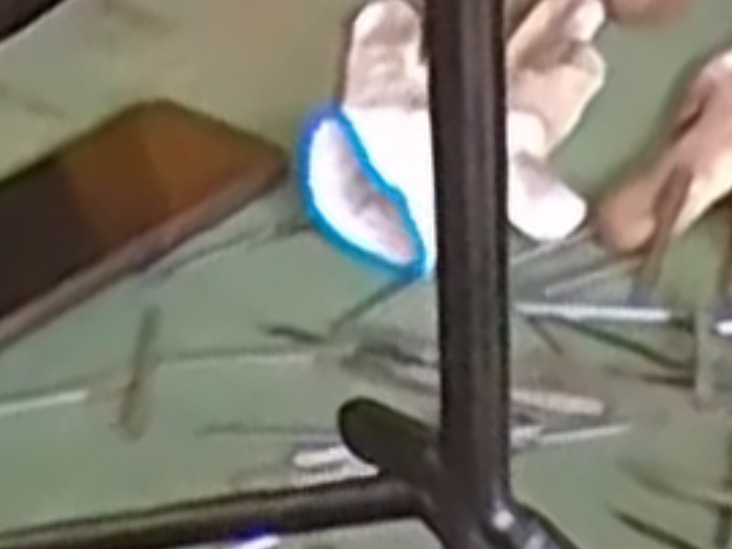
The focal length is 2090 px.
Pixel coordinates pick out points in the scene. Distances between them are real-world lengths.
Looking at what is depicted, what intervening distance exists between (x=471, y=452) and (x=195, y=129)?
1.926 feet

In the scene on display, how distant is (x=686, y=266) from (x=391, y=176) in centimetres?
10.8

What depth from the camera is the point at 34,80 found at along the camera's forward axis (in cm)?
84.5

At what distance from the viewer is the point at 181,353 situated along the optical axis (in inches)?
27.75

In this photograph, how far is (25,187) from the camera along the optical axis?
80.1 centimetres

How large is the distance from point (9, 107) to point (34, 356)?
0.543 feet

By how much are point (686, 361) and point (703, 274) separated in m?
0.055

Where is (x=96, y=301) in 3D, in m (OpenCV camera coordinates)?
(-0.092, 0.009, 0.713)

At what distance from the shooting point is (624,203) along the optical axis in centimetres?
74.1

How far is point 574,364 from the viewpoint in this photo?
2.286 feet

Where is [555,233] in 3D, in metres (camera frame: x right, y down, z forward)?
(0.067, -0.014, 0.735)

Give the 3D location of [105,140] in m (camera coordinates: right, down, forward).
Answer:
(-0.104, -0.054, 0.834)

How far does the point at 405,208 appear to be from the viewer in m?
0.731

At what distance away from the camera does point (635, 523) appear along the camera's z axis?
2.070ft

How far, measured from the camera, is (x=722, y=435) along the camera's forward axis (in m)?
0.656

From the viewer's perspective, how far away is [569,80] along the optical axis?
0.805m

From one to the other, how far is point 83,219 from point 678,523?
11.68 inches
